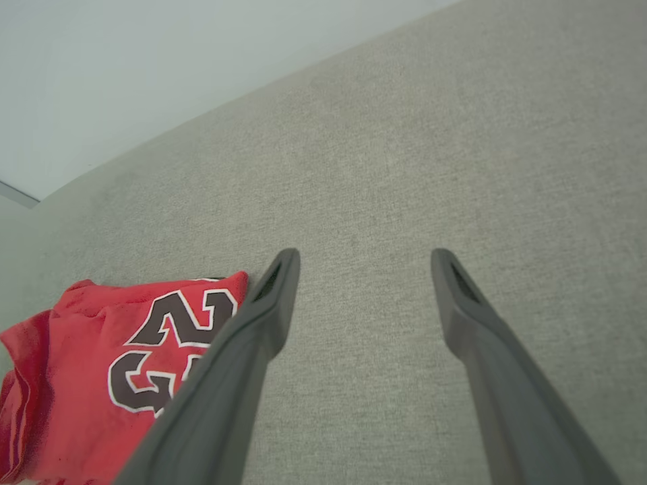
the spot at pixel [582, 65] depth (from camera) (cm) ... 21.3
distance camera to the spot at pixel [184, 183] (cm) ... 38.2
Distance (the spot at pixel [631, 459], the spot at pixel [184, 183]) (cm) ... 41.7
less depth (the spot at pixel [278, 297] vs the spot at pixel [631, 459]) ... spot at pixel [278, 297]
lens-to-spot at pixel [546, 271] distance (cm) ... 16.5
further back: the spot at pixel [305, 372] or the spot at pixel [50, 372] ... spot at pixel [50, 372]
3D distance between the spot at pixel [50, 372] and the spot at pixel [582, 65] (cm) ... 46.0
